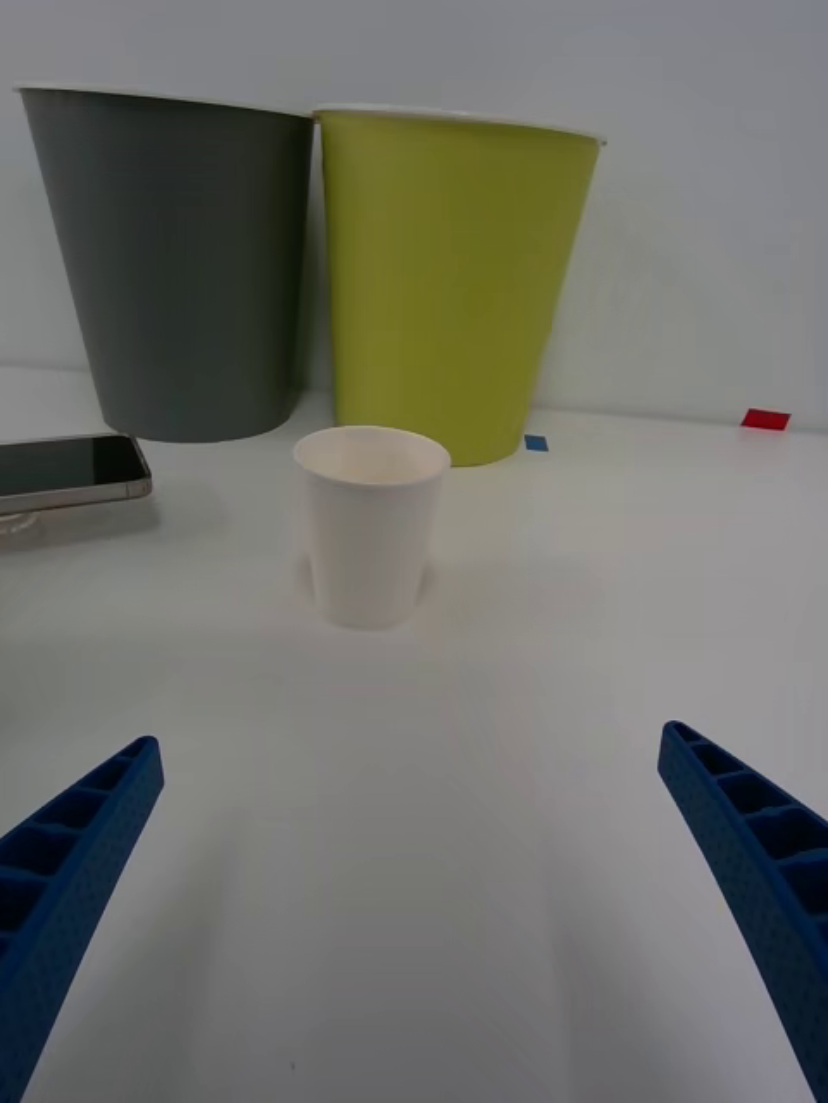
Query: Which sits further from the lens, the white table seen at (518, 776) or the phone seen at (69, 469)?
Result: the phone
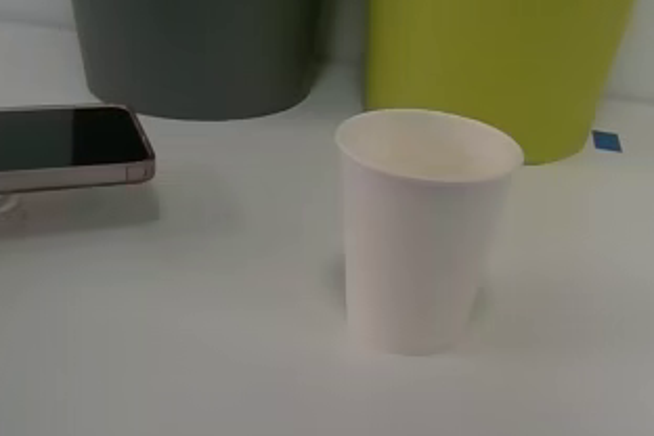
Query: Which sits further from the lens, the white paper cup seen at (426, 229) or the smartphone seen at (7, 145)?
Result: the smartphone
